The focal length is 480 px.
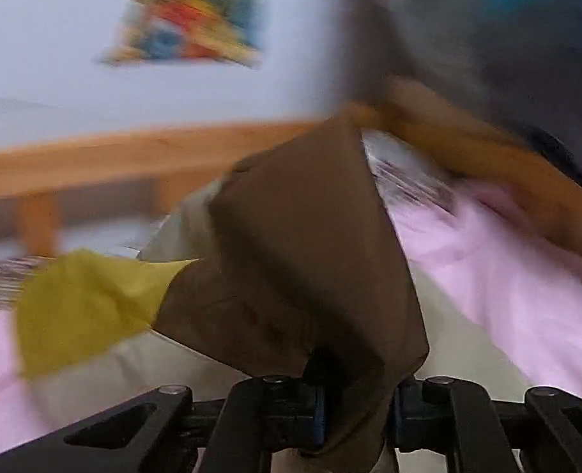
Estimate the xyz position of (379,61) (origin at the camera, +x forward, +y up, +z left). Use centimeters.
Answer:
(80.7, 31.6, -15.2)

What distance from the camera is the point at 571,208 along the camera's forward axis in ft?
1.676

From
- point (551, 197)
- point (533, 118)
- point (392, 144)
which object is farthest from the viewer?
point (392, 144)

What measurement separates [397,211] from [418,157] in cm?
12.0

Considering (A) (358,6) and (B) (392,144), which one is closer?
(B) (392,144)

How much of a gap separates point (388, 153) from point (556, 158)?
227mm

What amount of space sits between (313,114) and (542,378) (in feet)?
1.857

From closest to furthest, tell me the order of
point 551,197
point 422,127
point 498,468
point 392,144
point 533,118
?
point 498,468
point 533,118
point 551,197
point 392,144
point 422,127

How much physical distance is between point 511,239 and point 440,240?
101 millimetres

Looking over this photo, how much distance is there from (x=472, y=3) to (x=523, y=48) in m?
0.086

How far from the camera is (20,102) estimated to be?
1.796 ft

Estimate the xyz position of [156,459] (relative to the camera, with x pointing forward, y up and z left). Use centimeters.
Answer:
(7.4, -3.8, 2.5)

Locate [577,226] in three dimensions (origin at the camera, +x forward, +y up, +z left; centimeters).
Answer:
(50.9, 1.3, -34.9)

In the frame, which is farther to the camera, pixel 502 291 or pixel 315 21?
pixel 315 21

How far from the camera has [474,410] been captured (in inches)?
3.32

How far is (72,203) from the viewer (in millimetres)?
582

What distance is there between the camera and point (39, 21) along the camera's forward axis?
0.524 m

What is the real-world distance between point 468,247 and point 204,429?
1.509 feet

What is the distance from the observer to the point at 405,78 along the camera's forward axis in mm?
762

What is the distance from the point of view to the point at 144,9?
1.938 feet

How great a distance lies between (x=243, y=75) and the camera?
0.699 m

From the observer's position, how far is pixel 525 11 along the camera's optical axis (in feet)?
1.292
